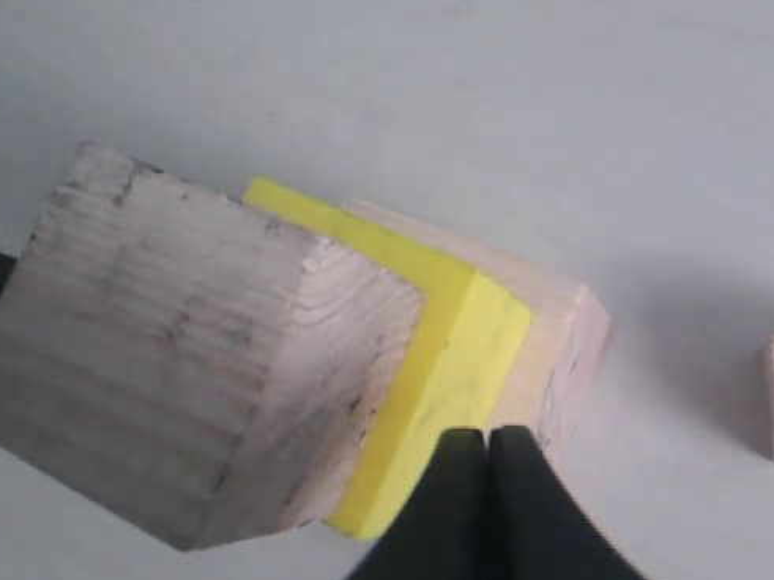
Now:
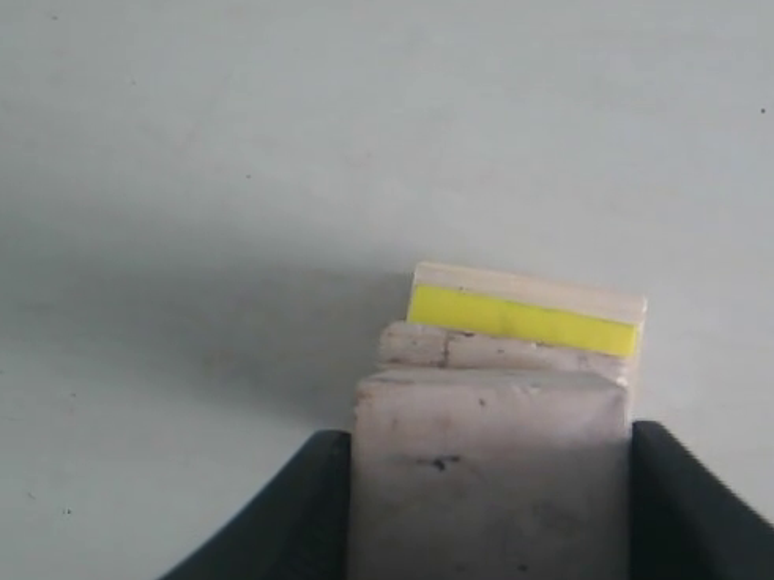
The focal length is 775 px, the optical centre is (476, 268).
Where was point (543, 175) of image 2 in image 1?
[565, 161]
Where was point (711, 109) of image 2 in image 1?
out of view
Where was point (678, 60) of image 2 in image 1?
[753, 58]
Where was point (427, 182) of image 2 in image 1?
[443, 147]
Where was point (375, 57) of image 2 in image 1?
[426, 11]
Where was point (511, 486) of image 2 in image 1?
moved
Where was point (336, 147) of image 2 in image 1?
[363, 96]
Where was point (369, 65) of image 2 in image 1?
[417, 18]
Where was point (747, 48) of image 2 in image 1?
out of view
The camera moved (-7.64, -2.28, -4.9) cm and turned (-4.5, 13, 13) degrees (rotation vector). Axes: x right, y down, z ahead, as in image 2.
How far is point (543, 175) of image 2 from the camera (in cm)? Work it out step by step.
Same point in image 1: (565, 161)
Lens distortion: small
With the camera's turn undone = (565, 161) rotated by (4.5, -13, -13) degrees = (356, 100)
Parallax in x = 356 − 543 = -187 px
Pixels from centre = 356 − 476 = -120 px
Depth = (focal length × move right − pixels from centre × move ahead) / parallax = (775 × (-7.64) − (-120) × (-4.9)) / (-187) = (-5921 − 588) / (-187) = -6509 / (-187) = 34.8 cm
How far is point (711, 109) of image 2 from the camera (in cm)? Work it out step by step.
Same point in image 1: out of view, so can't triangulate
Depth by eye ≈ 34.4 cm
